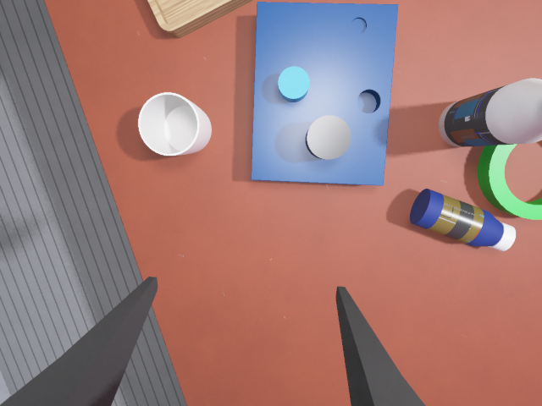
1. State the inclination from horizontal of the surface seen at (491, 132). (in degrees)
90
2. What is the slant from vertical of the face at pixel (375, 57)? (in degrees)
90
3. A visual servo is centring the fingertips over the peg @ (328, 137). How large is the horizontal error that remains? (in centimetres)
9
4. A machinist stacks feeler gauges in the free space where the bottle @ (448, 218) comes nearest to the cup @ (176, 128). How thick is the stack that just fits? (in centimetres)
25
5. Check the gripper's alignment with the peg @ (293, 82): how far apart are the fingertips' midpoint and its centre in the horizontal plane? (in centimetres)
12
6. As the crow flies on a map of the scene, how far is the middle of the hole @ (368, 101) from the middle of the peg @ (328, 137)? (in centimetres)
6
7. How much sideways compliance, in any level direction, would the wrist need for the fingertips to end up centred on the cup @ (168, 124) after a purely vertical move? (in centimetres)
13
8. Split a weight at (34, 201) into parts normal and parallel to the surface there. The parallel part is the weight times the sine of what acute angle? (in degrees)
0
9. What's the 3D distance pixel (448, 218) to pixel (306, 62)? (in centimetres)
22
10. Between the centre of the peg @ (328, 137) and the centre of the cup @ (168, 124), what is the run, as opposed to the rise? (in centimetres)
16
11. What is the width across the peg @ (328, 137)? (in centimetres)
4
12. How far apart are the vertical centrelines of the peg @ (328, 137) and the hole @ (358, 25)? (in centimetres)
12
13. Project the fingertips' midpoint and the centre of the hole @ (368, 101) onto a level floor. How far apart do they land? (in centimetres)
14
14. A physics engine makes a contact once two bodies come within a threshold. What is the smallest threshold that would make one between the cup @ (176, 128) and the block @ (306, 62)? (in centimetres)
5
